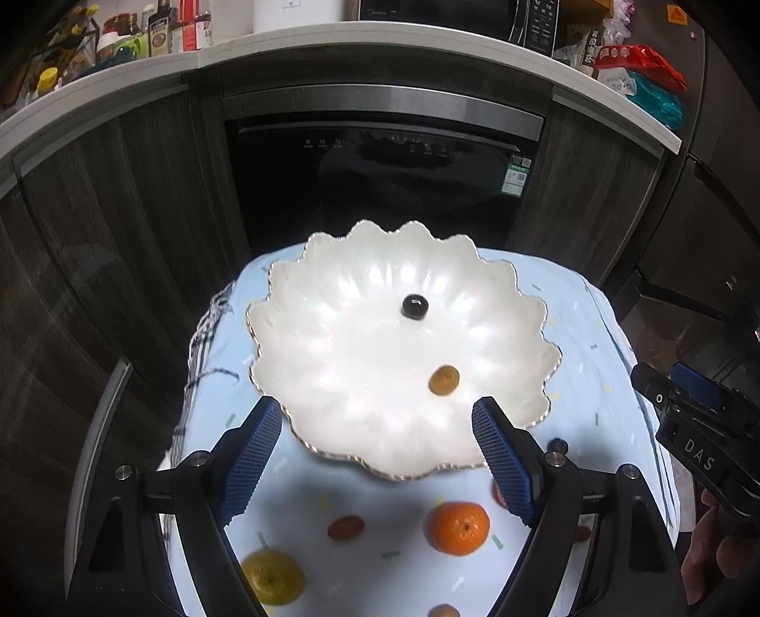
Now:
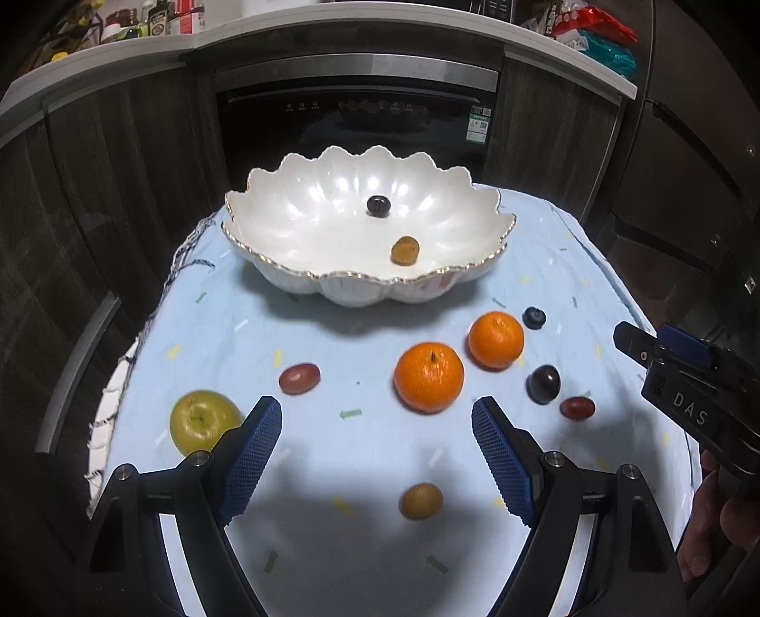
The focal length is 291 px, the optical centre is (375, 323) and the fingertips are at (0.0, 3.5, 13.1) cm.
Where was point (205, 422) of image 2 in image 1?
[274, 584]
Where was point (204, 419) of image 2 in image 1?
[273, 582]
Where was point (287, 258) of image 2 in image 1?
[320, 386]
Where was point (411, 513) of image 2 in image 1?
out of view
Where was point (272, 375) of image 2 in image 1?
[319, 519]
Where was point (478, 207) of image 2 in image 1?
[521, 317]
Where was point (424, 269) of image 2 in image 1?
[462, 399]
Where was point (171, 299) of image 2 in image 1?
[197, 421]
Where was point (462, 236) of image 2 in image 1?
[502, 352]
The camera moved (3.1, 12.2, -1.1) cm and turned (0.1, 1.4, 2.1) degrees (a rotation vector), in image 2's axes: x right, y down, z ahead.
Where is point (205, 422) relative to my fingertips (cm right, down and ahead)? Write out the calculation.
Same point in image 1: (274, 584)
Lens distortion: too large to triangulate
Depth by eye ≈ 13.5 cm
Right of the camera ≈ -9.5 cm
Down from the camera ≈ 5.5 cm
Offset = (right, down, depth) − fingertips = (-9.5, 5.5, 13.5) − (0.0, 3.5, 13.1) = (-9.5, 2.0, 0.4) cm
Would closing now pinch that exact spot? no
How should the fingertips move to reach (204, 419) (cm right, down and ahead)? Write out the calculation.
Same point in image 1: (273, 582)
Lens distortion: too large to triangulate
Depth by eye ≈ 13.5 cm
Right of the camera ≈ -9.5 cm
Down from the camera ≈ 5.3 cm
Offset = (right, down, depth) − fingertips = (-9.5, 5.3, 13.5) − (0.0, 3.5, 13.1) = (-9.5, 1.8, 0.4) cm
Would closing now pinch that exact spot? no
